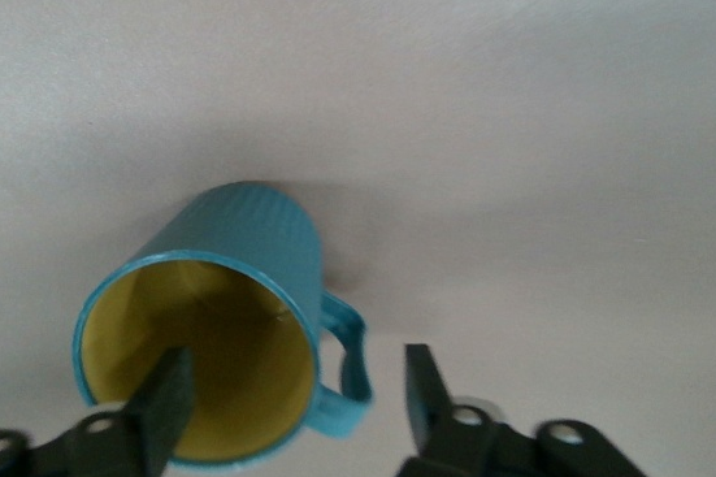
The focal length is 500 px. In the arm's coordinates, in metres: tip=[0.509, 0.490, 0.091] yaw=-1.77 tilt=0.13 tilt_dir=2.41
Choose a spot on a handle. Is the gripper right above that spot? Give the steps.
Handle: pixel (337, 413)
Going straight down, the gripper lands at: (319, 261)
Offset right in the picture ≈ 0.012 m
Offset up in the picture ≈ -0.025 m
Picture right, in the arm's axes = (cos(yaw), sin(yaw)) = (cos(-1.77), sin(-1.77)) = (-0.198, -0.980)
Picture up, in the arm's axes = (-sin(yaw), cos(yaw)) = (0.980, -0.198)
Move = offset right · picture right + offset up · picture up = 0.012 · (-0.198, -0.980) + (-0.025) · (0.980, -0.198) = (-0.027, -0.007) m
Target = tip + move = (0.509, 0.490) + (-0.027, -0.007) = (0.482, 0.483) m
Distance to move = √((-0.027)² + (-0.007)²) = 0.028 m
Lined up (within 0.02 m)? 0.028 ≥ 0.02, so no
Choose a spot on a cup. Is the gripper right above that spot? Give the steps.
Cup: pixel (225, 283)
Going straight down, the gripper lands at: (319, 261)
Offset right in the picture ≈ -0.044 m
Offset up in the picture ≈ -0.008 m
Picture right, in the arm's axes = (cos(yaw), sin(yaw)) = (cos(-1.77), sin(-1.77)) = (-0.198, -0.980)
Picture up, in the arm's axes = (-sin(yaw), cos(yaw)) = (0.980, -0.198)
Move = offset right · picture right + offset up · picture up = -0.044 · (-0.198, -0.980) + (-0.008) · (0.980, -0.198) = (0.001, 0.045) m
Target = tip + move = (0.509, 0.490) + (0.001, 0.045) = (0.510, 0.535) m
Distance to move = √(0.001² + 0.045²) = 0.045 m
Lined up (within 0.02 m)? 0.045 ≥ 0.02, so no
